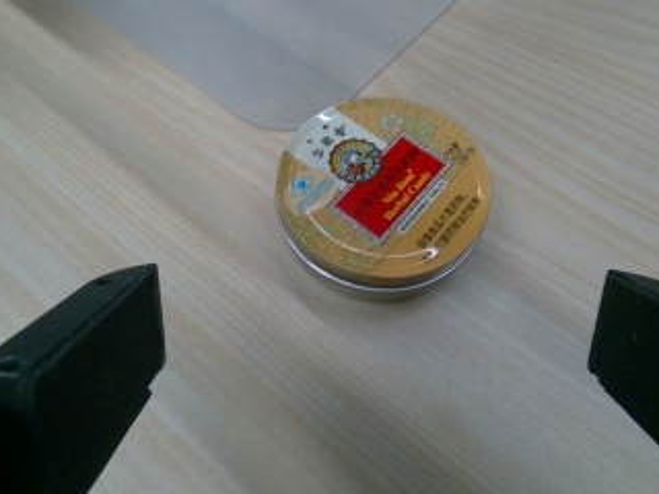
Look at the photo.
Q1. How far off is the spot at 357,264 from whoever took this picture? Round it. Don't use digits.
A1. Thirteen centimetres.

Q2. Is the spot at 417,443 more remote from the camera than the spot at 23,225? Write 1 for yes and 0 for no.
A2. 0

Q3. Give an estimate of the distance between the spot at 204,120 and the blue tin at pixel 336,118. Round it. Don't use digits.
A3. Blue tin not found.

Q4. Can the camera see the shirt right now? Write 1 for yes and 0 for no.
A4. 0

